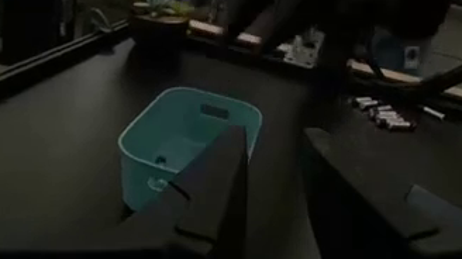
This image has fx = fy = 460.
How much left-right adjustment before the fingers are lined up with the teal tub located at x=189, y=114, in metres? 0.056 left
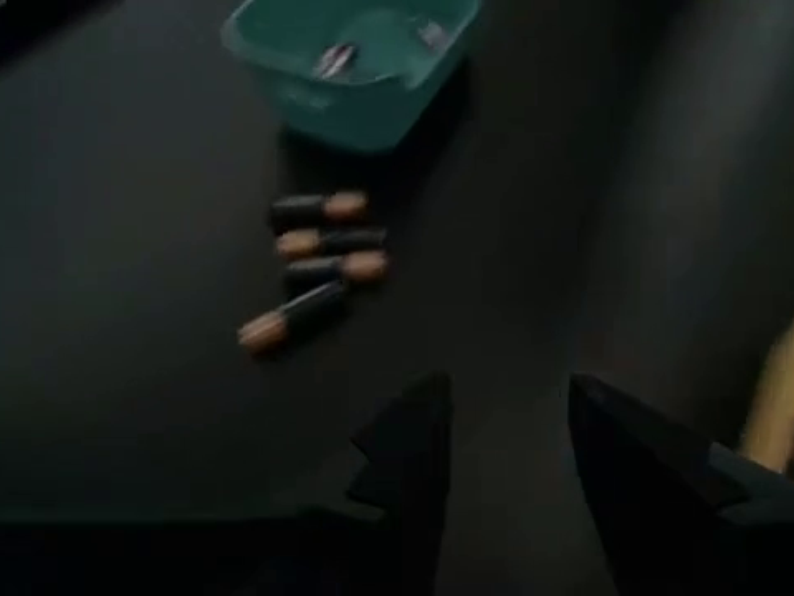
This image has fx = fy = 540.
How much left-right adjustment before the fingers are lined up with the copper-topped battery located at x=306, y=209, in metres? 0.092 left
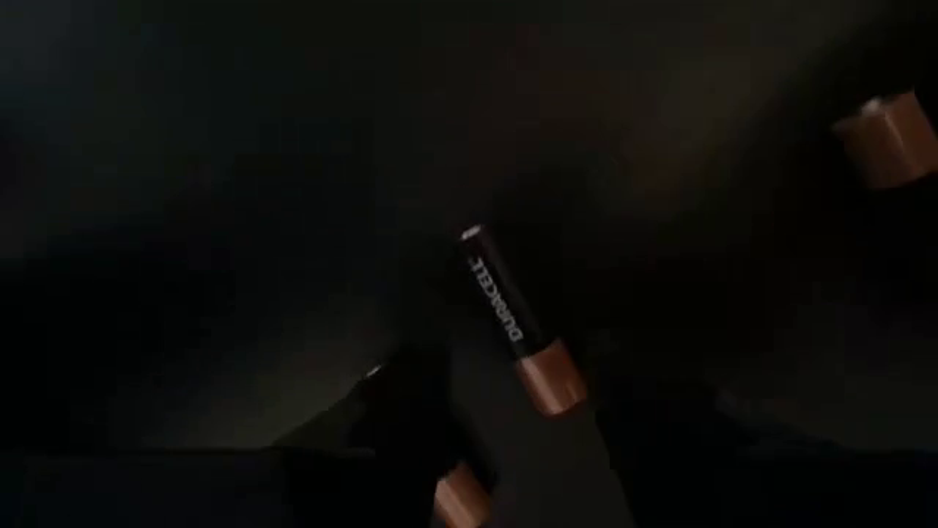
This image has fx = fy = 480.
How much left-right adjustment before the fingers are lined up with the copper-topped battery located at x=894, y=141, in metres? 0.081 right
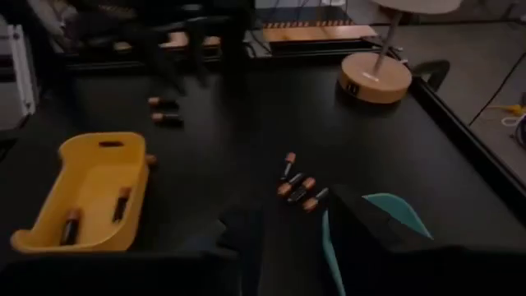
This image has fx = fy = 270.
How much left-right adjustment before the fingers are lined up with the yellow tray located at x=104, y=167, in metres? 0.239 left
